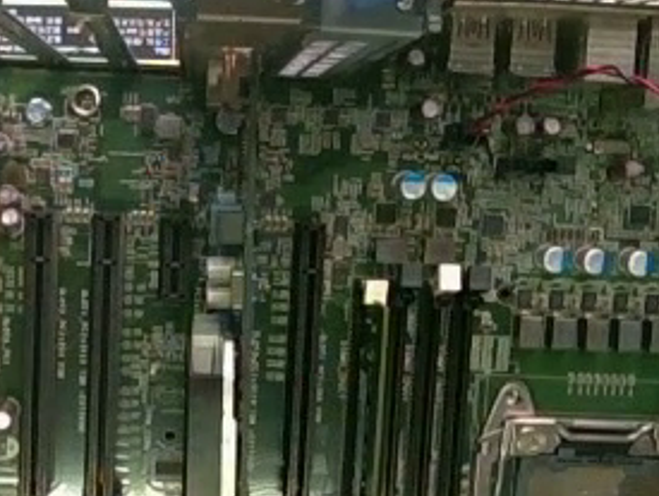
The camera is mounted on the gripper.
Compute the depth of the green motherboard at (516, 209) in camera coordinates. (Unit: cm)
30.3

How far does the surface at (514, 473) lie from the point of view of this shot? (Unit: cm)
30.9

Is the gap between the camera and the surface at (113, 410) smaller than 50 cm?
yep

